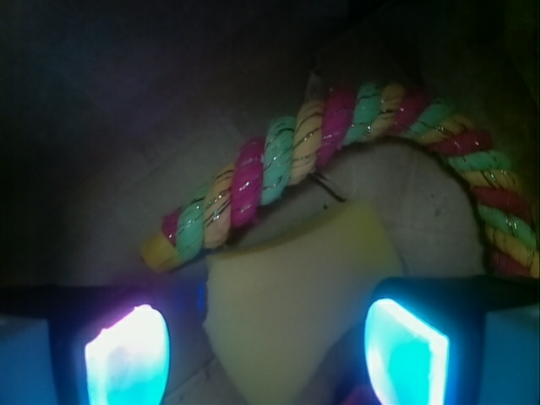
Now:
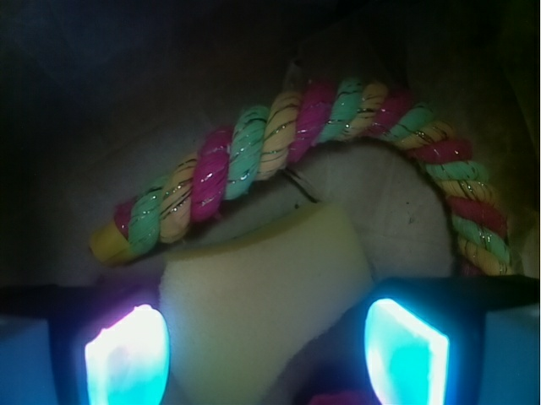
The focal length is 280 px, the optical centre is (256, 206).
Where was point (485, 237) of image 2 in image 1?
[512, 224]
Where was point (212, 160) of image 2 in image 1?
[248, 170]
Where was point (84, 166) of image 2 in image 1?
[130, 184]
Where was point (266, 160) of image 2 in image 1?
[297, 166]
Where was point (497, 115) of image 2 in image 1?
[513, 104]
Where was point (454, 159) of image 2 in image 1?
[475, 150]
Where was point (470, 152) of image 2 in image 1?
[490, 142]
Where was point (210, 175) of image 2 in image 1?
[247, 183]
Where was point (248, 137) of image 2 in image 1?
[279, 147]
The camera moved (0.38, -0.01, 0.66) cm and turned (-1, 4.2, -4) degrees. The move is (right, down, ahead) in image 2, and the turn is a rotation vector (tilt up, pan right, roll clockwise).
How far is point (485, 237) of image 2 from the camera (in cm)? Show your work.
In image 1: (512, 224)
Lens distortion: too large to triangulate
Depth by eye ≈ 9.4 cm
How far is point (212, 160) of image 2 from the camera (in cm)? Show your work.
In image 1: (248, 170)
Lens distortion: small
With the camera's turn undone = (248, 170) rotated by (1, -4.2, 4) degrees = (230, 164)
Shift in x = 230 - 212 = 18 px
Pixels from centre = 230 - 256 = -26 px
Depth = (focal length * move right - pixels from centre * move ahead) / shift = (280 * 0.38 - (-26) * 0.66) / 18 = (106.4 - (-17.16)) / 18 = 123.56 / 18 = 6.9 cm
